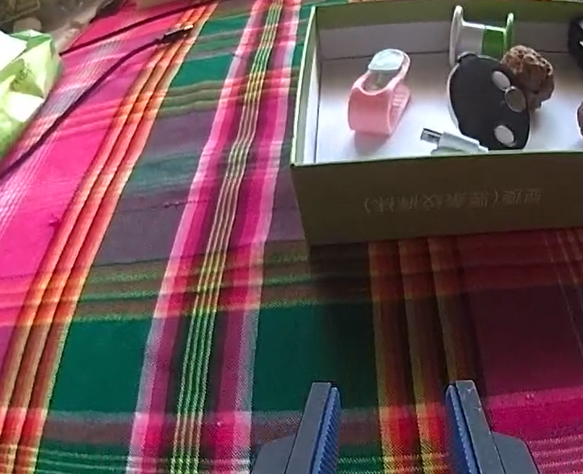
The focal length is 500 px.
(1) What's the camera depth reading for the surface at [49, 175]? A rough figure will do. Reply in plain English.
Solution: 25 centimetres or so.
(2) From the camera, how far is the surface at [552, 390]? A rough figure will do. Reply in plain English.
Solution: 12 centimetres from the camera.
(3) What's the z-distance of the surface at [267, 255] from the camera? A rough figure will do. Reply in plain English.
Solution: The depth is 18 centimetres.
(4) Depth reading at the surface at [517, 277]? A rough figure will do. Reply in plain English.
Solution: I'd say 15 centimetres.
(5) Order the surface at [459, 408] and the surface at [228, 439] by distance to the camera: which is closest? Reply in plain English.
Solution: Going with the surface at [459, 408].
